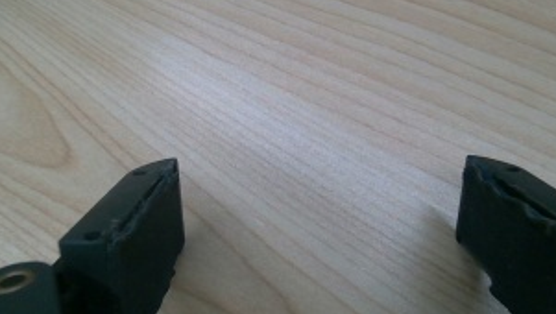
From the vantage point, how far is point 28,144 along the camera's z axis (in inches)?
4.67

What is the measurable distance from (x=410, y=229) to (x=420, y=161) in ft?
0.069

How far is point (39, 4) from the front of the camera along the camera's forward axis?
0.149 metres

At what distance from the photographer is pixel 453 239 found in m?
0.103

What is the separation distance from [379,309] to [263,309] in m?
0.028

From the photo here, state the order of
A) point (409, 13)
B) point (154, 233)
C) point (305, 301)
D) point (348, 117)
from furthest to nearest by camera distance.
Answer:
point (409, 13), point (348, 117), point (305, 301), point (154, 233)

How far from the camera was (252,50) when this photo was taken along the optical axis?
5.35 inches

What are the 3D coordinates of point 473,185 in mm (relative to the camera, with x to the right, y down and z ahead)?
(40, 6, 81)

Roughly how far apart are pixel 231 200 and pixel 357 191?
0.113 feet

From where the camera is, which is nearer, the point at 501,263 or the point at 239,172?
the point at 501,263

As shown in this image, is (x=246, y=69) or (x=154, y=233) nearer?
(x=154, y=233)

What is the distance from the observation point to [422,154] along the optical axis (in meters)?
0.115

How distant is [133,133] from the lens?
0.394ft

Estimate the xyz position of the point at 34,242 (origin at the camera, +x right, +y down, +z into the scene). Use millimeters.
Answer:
(-62, 22, 104)

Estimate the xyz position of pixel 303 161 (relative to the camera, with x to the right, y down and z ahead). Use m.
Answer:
(0.007, 0.001, 0.115)

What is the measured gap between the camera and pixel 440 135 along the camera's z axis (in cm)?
11.8

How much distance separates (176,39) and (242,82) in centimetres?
3.0

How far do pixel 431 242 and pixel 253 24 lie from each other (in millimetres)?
93

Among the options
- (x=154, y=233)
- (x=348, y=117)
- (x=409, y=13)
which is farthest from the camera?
(x=409, y=13)

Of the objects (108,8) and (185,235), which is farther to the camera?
(108,8)

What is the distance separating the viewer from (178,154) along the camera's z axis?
0.383 feet

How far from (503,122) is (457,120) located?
0.014 meters

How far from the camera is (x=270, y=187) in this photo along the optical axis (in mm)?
111
